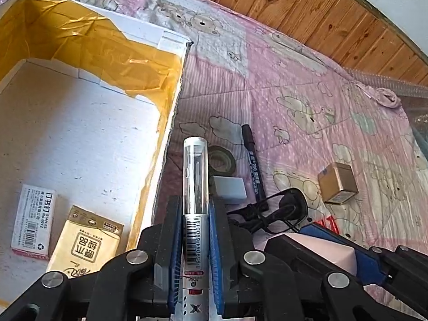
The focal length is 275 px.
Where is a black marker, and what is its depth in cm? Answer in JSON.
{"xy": [252, 157], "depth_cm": 38.0}
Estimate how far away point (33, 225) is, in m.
0.22
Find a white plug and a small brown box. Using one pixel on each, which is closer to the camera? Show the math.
White plug: at (230, 189), depth ≈ 32.4 cm
Small brown box: at (338, 182), depth ≈ 37.2 cm
Compare the depths: 32.4 < 37.2
Answer: white plug
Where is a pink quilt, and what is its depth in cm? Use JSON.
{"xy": [284, 79], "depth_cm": 56.5}
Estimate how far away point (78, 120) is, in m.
0.32
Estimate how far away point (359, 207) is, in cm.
41.9
